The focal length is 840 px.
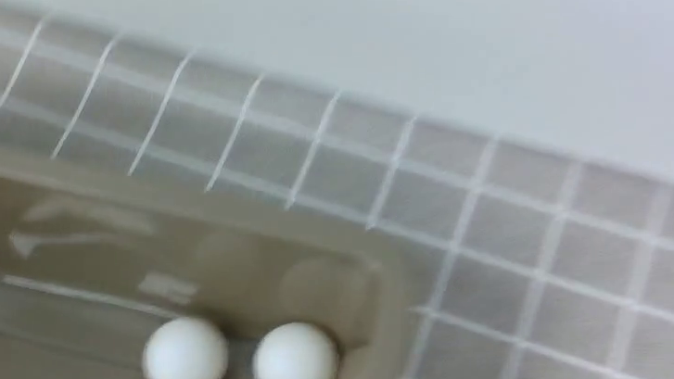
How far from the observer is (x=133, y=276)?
0.424 meters

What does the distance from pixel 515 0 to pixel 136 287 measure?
0.232 meters

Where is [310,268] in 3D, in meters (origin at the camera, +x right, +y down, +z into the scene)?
(-0.012, 0.034, 0.362)

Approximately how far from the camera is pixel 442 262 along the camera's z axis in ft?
1.485

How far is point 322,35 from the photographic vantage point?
451mm

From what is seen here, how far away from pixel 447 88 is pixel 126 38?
201 mm

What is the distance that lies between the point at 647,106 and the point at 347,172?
15.6 cm

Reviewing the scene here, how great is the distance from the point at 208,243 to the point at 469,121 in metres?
0.182

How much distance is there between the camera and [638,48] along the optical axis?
382mm

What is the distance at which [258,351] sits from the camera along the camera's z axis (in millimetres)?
400

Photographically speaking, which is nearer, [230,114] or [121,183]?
[121,183]

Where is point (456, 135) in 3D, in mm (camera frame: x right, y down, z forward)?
(67, -30, 485)

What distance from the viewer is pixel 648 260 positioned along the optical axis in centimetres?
45.3

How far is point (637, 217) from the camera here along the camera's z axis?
463 mm

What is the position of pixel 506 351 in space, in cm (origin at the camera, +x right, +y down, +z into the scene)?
(8.6, 8.3, 43.2)

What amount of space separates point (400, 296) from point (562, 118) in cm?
16.4

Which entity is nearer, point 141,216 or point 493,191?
point 141,216

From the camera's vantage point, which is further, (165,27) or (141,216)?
(165,27)

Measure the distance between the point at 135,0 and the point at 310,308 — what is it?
209 mm

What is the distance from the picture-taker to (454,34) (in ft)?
1.363

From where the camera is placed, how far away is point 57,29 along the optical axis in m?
0.524
